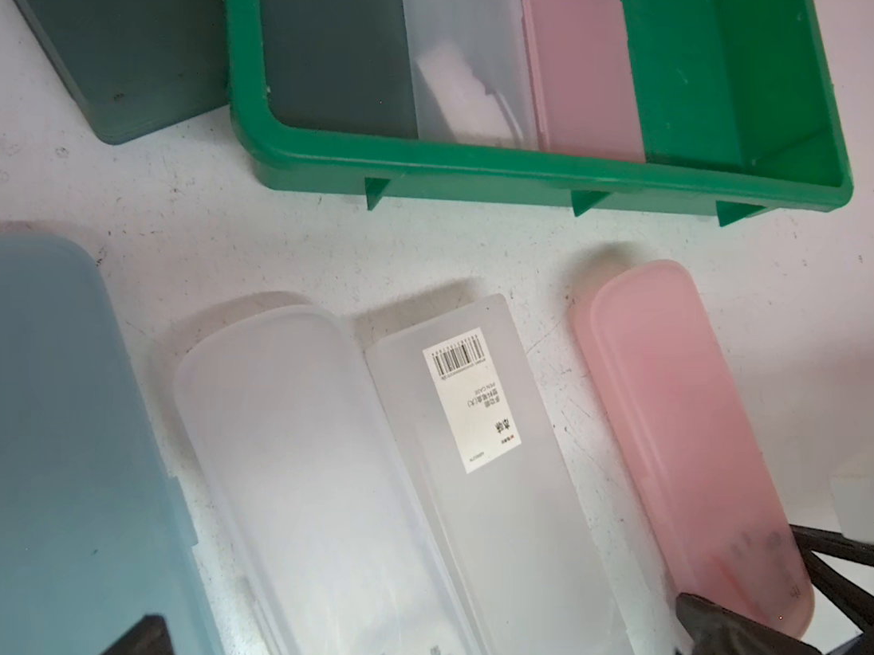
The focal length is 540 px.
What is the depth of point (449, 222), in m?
0.282
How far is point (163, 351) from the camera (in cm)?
21.7
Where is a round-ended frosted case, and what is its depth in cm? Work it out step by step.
Position in the image: (324, 538)
Edge pixels: (260, 609), (432, 539)
Size in pixels = √((432 - 260)² + (609 - 539)²) = 186 px
Physical size ≈ 7.4 cm
Distance = focal length · physical size / size in pixels = 540 · 7.4 / 186 = 21.5 cm
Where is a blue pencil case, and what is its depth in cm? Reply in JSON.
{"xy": [26, 505], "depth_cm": 17.7}
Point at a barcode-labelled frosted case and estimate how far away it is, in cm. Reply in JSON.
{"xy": [499, 519], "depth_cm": 24.3}
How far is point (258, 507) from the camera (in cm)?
21.1
